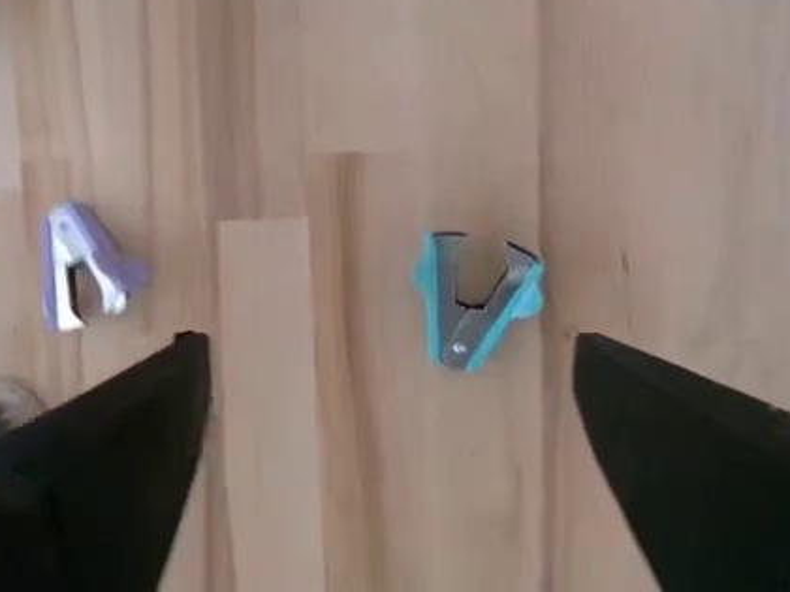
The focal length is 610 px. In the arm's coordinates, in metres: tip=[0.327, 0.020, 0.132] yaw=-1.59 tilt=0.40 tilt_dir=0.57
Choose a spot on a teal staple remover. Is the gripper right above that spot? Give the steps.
Teal staple remover: at (465, 326)
Going straight down, the gripper lands at: (448, 304)
Gap right in the image ~ 0.006 m
Gap up in the image ~ -0.009 m
Image right, in the arm's axes = (cos(yaw), sin(yaw)) = (cos(-1.59), sin(-1.59)) = (-0.019, -1.000)
Image up, in the arm's axes = (-sin(yaw), cos(yaw)) = (1.000, -0.019)
Move = gap right * image right + gap up * image up = 0.006 * (-0.019, -1.000) + (-0.009) * (1.000, -0.019) = (-0.009, -0.006) m
Goal = tip + move = (0.327, 0.020) + (-0.009, -0.006) = (0.318, 0.014) m
Distance to move = sqrt((-0.009)**2 + (-0.006)**2) = 0.011 m
Lined up (within 0.02 m)? 0.011 < 0.02, so yes
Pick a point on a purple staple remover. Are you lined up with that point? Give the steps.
Purple staple remover: at (78, 243)
Going straight down, the gripper lands at: (448, 304)
Gap right in the image ~ -0.159 m
Gap up in the image ~ 0.024 m
Image right, in the arm's axes = (cos(yaw), sin(yaw)) = (cos(-1.59), sin(-1.59)) = (-0.019, -1.000)
Image up, in the arm's axes = (-sin(yaw), cos(yaw)) = (1.000, -0.019)
Move = gap right * image right + gap up * image up = -0.159 * (-0.019, -1.000) + 0.024 * (1.000, -0.019) = (0.027, 0.159) m
Goal = tip + move = (0.327, 0.020) + (0.027, 0.159) = (0.354, 0.179) m
Distance to move = sqrt(0.027**2 + 0.159**2) = 0.161 m
Lined up (within 0.02 m)? 0.161 >= 0.02, so no
